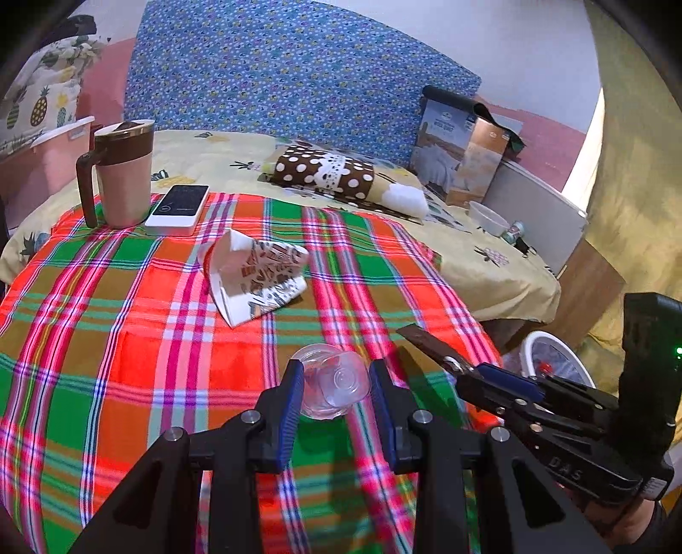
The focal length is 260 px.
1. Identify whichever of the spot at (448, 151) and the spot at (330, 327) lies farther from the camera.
spot at (448, 151)
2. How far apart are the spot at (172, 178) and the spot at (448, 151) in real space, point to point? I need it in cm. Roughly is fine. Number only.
117
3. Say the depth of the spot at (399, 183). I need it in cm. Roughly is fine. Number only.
73
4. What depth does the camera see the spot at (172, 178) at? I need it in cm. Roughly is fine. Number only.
55
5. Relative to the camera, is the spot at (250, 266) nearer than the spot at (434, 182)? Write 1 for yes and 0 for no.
1
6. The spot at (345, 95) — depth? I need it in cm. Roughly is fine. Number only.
103
